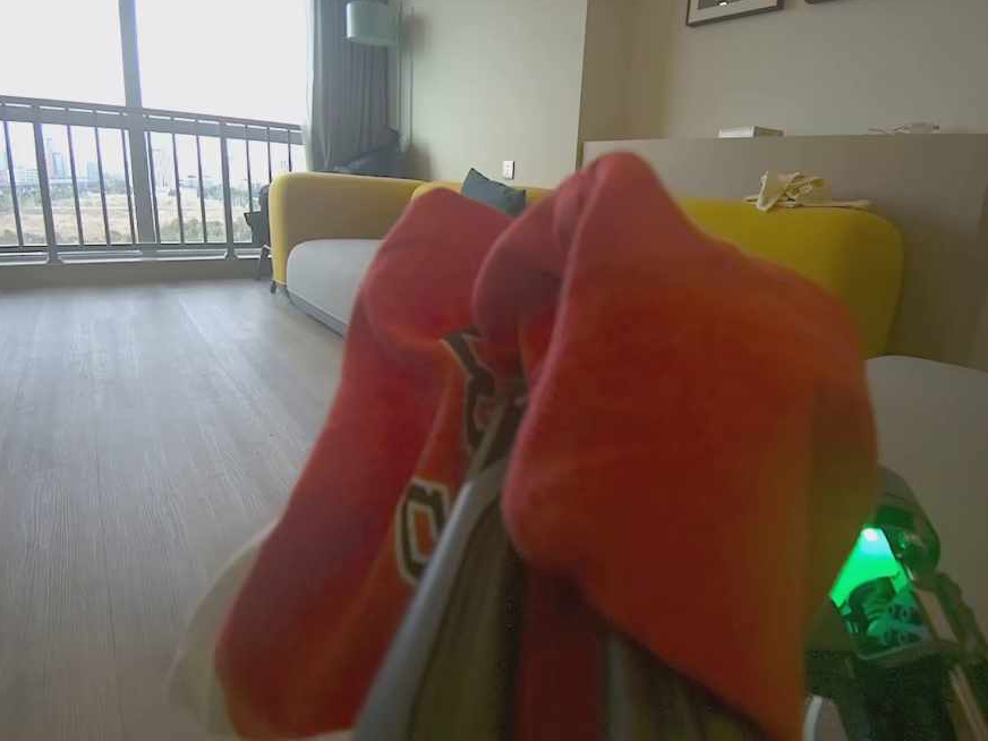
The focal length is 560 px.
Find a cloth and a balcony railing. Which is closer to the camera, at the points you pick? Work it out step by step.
Cloth: pixel (797, 189), depth ≈ 140.3 cm
Balcony railing: pixel (31, 176), depth ≈ 260.1 cm
Depths: 140.3 < 260.1
Closer: cloth
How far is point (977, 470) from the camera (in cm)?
64.5
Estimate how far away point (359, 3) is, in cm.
285.3
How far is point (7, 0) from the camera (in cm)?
243.5
